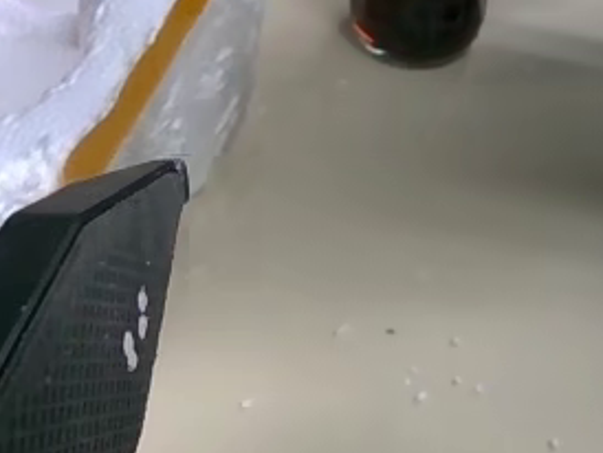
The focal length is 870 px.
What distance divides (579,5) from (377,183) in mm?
147

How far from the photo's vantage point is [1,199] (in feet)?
0.540

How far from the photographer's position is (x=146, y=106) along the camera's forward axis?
0.206 m

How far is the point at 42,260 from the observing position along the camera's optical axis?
0.073 metres

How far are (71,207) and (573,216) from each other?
0.789 feet

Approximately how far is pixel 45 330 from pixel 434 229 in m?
0.229

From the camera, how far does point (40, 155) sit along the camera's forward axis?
0.175 metres

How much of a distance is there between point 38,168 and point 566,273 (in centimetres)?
17.4

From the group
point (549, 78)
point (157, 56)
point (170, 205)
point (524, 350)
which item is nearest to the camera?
point (170, 205)

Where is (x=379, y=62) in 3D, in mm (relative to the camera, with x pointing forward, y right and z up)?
(343, 31, 66)

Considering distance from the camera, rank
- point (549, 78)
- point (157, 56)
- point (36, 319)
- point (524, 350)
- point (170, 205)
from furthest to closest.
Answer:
point (549, 78), point (524, 350), point (157, 56), point (170, 205), point (36, 319)

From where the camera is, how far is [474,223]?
29.1 centimetres

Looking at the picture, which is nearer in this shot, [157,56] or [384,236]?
[157,56]

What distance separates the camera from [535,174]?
0.306 meters

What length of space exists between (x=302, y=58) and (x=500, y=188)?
0.316ft

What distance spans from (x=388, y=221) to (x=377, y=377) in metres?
0.058

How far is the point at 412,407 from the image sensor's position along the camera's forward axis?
249 millimetres

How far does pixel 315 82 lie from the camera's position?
33.4 centimetres

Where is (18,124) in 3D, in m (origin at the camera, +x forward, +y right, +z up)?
(0.184, -0.057, 0.021)

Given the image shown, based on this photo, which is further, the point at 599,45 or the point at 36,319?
the point at 599,45

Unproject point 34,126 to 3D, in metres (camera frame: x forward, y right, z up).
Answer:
(0.182, -0.054, 0.021)

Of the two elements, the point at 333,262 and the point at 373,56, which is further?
the point at 373,56

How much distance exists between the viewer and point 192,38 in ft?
0.751
